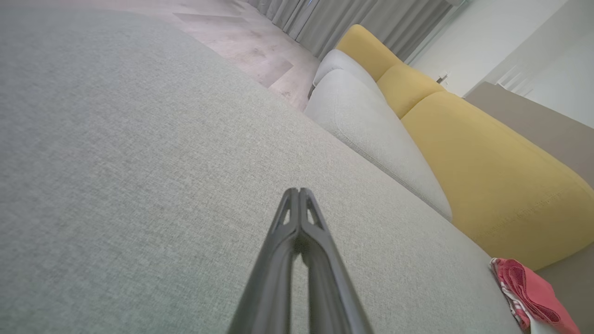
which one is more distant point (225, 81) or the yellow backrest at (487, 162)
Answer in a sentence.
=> Of point (225, 81) and the yellow backrest at (487, 162), the more distant from the viewpoint is the yellow backrest at (487, 162).
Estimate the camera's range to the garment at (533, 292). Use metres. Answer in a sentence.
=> The picture puts the garment at (533, 292) at a depth of 0.380 m.
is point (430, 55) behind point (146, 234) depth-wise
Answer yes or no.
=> yes
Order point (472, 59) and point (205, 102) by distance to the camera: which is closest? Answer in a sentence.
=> In the comparison between point (472, 59) and point (205, 102), the closer to the camera is point (205, 102).
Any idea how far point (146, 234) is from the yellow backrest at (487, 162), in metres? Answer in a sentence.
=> distance from point (146, 234) to the yellow backrest at (487, 162) is roughly 1.049 m
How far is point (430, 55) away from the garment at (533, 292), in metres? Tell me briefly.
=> Point (430, 55) and the garment at (533, 292) are 2.902 m apart.
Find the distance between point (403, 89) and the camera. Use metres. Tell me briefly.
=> Point (403, 89) sits 1.807 m from the camera.
